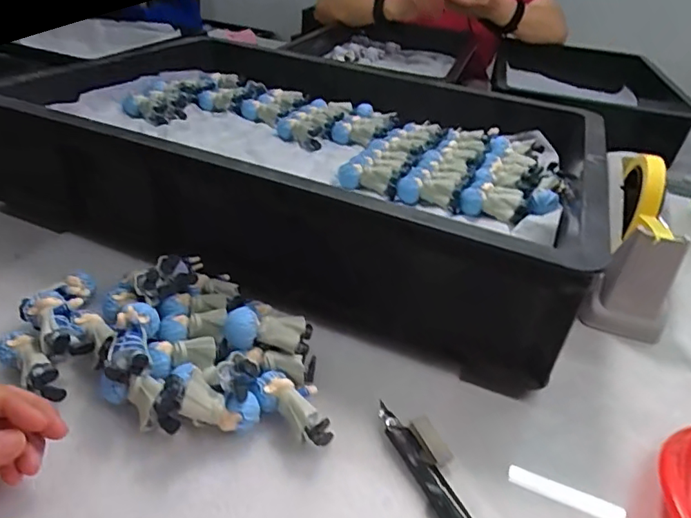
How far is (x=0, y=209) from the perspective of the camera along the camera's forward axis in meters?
0.545

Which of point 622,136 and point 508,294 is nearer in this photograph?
point 508,294

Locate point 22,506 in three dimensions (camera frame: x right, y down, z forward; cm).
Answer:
(-18.8, 14.4, 29.4)

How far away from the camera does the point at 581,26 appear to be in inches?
48.34

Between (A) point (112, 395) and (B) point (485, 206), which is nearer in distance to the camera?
(A) point (112, 395)

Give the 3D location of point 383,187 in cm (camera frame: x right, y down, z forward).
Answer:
(3.8, -7.2, 51.3)

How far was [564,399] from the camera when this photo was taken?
0.416 meters

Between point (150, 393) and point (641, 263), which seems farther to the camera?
point (641, 263)

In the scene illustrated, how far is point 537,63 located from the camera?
1.167 metres

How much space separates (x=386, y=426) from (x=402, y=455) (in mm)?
21

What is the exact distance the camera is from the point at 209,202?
1.426ft

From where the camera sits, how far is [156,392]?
324 millimetres

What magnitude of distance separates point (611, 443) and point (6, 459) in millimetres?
392

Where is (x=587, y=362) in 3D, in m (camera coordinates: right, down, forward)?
(0.211, 0.090, 0.454)

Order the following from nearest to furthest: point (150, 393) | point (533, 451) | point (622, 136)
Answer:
point (150, 393)
point (533, 451)
point (622, 136)

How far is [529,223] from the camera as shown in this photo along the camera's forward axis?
0.482 metres

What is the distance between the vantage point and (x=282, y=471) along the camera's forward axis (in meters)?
0.321

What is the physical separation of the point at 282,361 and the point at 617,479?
0.244 m

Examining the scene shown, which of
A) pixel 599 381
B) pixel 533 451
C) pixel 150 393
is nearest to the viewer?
pixel 150 393

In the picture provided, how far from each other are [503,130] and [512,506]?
477 mm

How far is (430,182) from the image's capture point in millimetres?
520

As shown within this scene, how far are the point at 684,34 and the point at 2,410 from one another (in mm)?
1571

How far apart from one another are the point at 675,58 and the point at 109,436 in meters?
1.531
